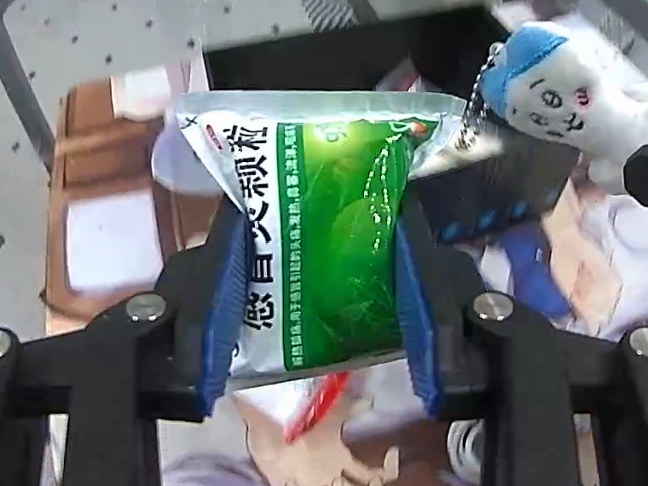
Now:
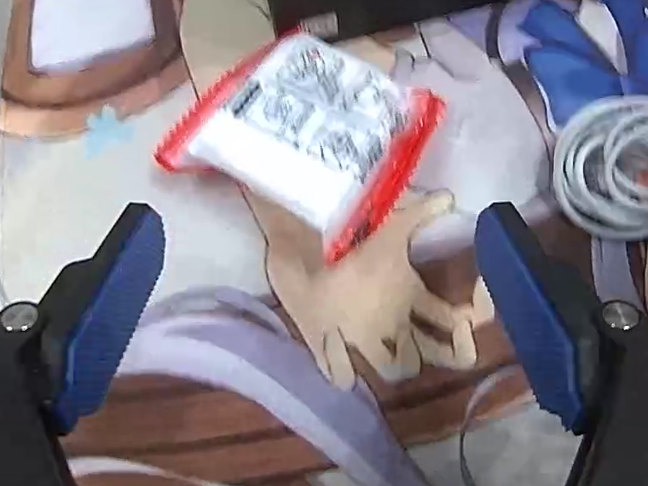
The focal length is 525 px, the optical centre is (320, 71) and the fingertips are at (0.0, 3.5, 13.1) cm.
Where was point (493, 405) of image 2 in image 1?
out of view
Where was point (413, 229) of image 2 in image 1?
[345, 421]
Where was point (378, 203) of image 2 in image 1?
[320, 406]
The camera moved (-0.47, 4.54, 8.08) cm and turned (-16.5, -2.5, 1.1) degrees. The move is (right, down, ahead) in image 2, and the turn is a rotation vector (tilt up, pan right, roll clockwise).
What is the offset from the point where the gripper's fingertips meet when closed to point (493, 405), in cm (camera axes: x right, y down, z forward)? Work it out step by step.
Same point in image 1: out of view, so can't triangulate
Depth ≈ 11.5 cm
Right of the camera ≈ 4.7 cm
Down from the camera ≈ 9.0 cm
From the fingertips = (right, down, depth) - fingertips = (4.7, 9.0, 11.5) - (0.0, 3.5, 13.1) = (4.7, 5.5, -1.6) cm
Would the fingertips close on that exact spot? no
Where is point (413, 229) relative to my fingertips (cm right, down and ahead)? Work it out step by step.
Same point in image 1: (345, 421)
Lens distortion: large, but it has little effect on this depth
Corrected for the turn = (345, 421) rotated by (16.5, 2.5, -1.1) degrees = (368, 233)
Parallax in x = 368 - 413 = -45 px
Pixels from centre = 368 - 320 = 48 px
Depth = (focal length × move right - pixels from centre × move ahead) / parallax = (525 × (-0.47) - 48 × 8.08) / (-45) = (-246.75 - 387.84) / (-45) = -634.59 / (-45) = 14.1 cm
Right of the camera ≈ 2.6 cm
Down from the camera ≈ 4.4 cm
From the fingertips = (right, down, depth) - fingertips = (2.6, 4.4, 14.1) - (0.0, 3.5, 13.1) = (2.6, 0.9, 1.0) cm
Would the fingertips close on that exact spot? maybe
